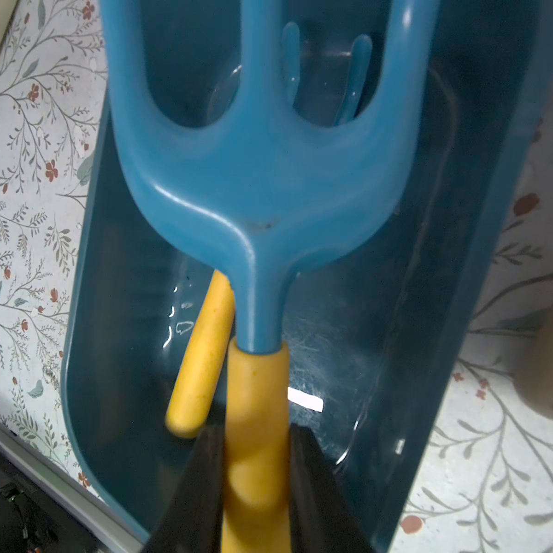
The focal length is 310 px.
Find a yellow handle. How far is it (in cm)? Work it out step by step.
Pixel: (257, 411)
Opposite edges: (225, 446), (288, 446)
Apparent span = 288 - 225 = 63 px
Actual span ≈ 1.6 cm
Depth = focal length · actual span / apparent span = 310 · 1.6 / 63 = 7.9 cm
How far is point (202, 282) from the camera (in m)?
0.20
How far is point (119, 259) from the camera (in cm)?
17.4
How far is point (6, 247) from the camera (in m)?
0.32
